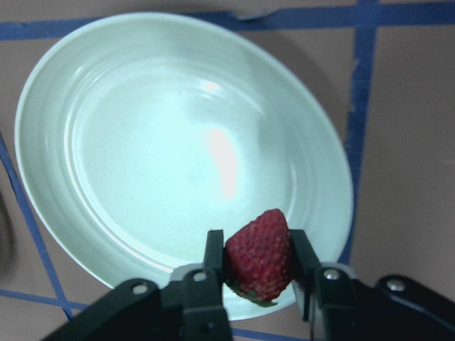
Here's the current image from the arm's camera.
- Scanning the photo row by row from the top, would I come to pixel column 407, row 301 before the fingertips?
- no
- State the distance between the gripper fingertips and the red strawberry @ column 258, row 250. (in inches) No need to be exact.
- approx. 1 in
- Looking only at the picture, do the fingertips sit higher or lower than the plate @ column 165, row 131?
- lower
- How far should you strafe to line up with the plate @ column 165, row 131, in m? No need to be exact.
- left 0.05 m
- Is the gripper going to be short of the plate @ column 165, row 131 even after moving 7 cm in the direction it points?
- no
